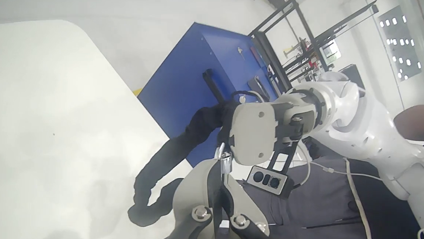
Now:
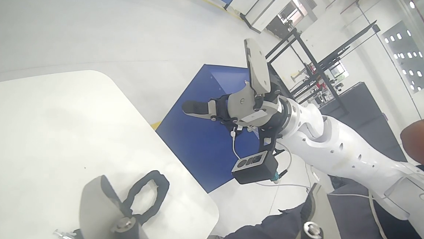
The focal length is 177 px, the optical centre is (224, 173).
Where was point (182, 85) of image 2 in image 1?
[168, 49]
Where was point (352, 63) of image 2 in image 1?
[346, 44]
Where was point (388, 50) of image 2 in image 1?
[382, 34]
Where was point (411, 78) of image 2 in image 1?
[400, 66]
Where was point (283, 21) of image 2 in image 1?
out of view
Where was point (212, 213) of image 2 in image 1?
hidden
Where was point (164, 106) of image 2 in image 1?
[146, 72]
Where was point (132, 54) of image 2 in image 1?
[110, 8]
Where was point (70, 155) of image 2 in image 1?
[36, 119]
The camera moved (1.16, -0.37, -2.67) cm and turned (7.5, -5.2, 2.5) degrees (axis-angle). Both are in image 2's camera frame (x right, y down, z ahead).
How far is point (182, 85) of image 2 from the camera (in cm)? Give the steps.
Match in image 1: (168, 49)
Lens distortion: small
With the camera's turn undone = (168, 49) rotated by (-7.5, 5.2, -2.5) degrees = (184, 85)
Shift in x = 184 − 182 = 2 px, too small to triangulate
Estimated depth ≈ 192.8 cm
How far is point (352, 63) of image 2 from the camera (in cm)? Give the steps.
Match in image 1: (346, 44)
Lens distortion: too large to triangulate
Estimated depth ≈ 502.8 cm
